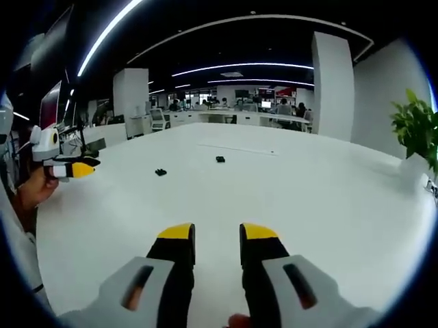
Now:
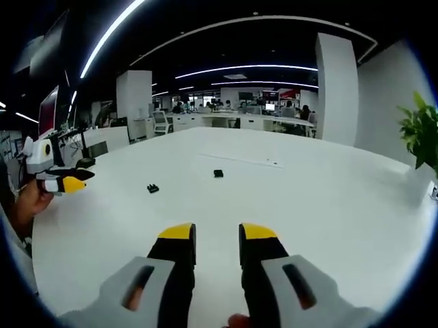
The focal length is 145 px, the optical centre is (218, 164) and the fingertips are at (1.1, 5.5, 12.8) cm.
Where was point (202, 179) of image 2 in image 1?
[203, 168]
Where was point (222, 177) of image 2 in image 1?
[224, 163]
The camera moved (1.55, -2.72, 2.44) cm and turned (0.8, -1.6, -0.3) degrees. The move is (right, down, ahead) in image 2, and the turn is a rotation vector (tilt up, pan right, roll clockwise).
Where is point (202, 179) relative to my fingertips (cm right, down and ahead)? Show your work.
Same point in image 1: (203, 168)
Lens distortion: small
Without the rotation = (203, 168) rotated by (-0.8, 1.6, 0.3) degrees = (207, 170)
Parallax in y = 170 − 179 = -9 px, too small to triangulate
Estimated depth ≈ 34.5 cm
Right of the camera ≈ -4.0 cm
Down from the camera ≈ 3.6 cm
From the fingertips = (right, down, depth) − fingertips = (-4.0, 3.6, 34.5) − (1.1, 5.5, 12.8) = (-5.1, -1.9, 21.7) cm
Would the fingertips close on that exact spot? no
